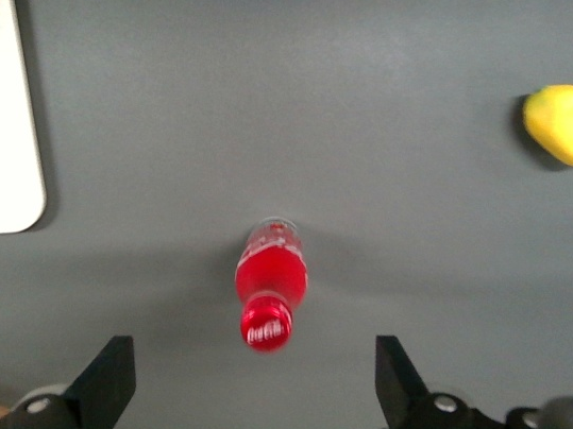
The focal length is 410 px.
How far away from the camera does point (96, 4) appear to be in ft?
1.17

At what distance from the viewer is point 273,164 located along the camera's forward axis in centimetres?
38.4

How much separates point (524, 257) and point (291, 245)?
24.7 cm

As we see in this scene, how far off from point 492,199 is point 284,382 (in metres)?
0.27

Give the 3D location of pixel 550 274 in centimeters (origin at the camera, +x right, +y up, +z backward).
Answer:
(25.9, -5.9, -40.8)

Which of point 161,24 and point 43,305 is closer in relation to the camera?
point 161,24

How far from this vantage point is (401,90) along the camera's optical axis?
37.5 cm

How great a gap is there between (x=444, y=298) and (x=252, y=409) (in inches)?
8.89

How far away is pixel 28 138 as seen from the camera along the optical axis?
14.70 inches

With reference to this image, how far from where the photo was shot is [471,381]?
1.396 feet

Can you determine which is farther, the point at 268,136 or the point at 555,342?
the point at 555,342

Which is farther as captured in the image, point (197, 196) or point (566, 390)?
point (566, 390)

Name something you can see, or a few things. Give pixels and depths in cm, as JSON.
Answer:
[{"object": "bottle", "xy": [272, 276], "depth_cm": 26.8}]

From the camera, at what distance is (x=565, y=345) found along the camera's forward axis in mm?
421

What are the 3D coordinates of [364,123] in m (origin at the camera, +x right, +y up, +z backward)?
(0.072, 0.084, -0.380)

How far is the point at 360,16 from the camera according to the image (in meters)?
0.36

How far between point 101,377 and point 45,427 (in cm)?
2.7

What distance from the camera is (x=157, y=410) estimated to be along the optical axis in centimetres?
42.4
